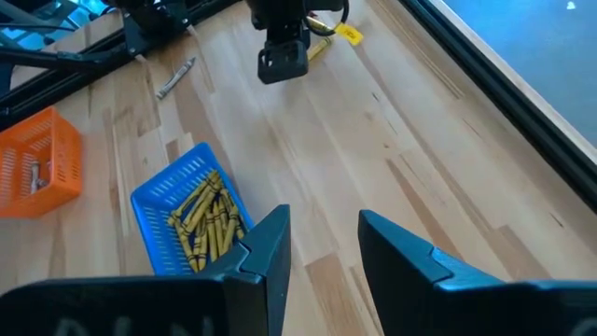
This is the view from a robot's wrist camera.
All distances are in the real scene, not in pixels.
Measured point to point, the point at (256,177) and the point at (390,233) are 13 in apart.
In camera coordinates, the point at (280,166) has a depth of 15 in.
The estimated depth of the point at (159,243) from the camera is 14 in.
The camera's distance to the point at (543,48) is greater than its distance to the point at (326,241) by 36 in.
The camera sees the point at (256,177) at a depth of 15 in.
